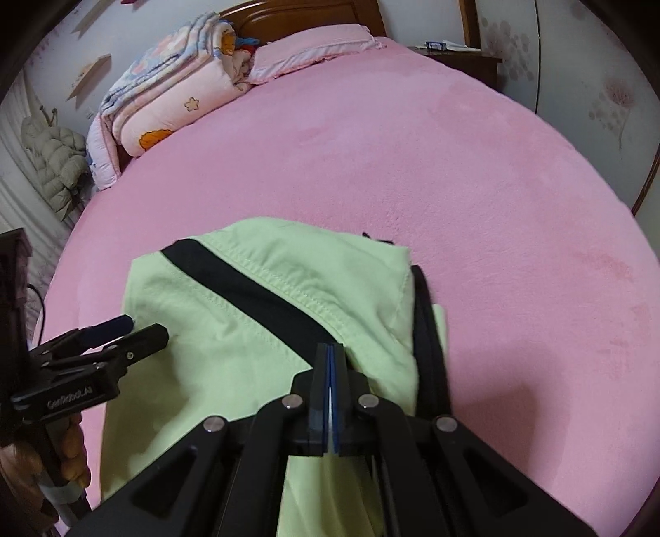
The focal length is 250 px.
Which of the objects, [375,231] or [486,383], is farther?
[375,231]

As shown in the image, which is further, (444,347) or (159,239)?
(159,239)

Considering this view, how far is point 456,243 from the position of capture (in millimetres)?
184

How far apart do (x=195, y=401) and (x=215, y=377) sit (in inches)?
1.15

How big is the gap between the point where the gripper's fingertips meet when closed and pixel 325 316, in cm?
2.0

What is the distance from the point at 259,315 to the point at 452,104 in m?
0.447

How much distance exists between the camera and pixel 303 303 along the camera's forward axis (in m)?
0.137

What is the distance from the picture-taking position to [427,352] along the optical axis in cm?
13.8

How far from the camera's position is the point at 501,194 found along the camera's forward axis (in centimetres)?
19.7

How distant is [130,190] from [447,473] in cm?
90.9

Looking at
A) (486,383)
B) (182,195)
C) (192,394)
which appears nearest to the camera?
(486,383)

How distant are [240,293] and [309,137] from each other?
301 millimetres

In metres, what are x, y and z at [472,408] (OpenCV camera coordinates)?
(0.084, 0.074, 0.121)

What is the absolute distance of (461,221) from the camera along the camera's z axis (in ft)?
0.632

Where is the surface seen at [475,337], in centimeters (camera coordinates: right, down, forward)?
(9.3, 3.5, 14.2)

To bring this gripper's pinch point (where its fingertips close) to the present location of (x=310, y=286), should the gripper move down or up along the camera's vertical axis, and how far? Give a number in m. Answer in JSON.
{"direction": "up", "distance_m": 0.035}

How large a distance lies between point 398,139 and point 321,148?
107mm

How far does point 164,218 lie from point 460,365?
0.454m

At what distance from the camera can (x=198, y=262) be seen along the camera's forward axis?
0.162 m

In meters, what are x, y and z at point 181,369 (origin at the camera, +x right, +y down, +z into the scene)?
(-0.115, 0.065, 0.161)

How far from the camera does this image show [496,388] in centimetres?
12.1

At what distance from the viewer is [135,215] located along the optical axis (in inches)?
16.63

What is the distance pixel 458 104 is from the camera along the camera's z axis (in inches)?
12.34

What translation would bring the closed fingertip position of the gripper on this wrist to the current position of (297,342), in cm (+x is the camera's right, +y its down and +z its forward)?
(-2.0, -0.4, 1.0)

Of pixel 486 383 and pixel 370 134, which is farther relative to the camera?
pixel 370 134

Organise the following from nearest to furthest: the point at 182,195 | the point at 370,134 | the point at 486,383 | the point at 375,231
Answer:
the point at 486,383, the point at 375,231, the point at 370,134, the point at 182,195

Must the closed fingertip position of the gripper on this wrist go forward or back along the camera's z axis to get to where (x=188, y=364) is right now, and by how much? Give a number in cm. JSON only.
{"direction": "forward", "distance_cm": 3.2}
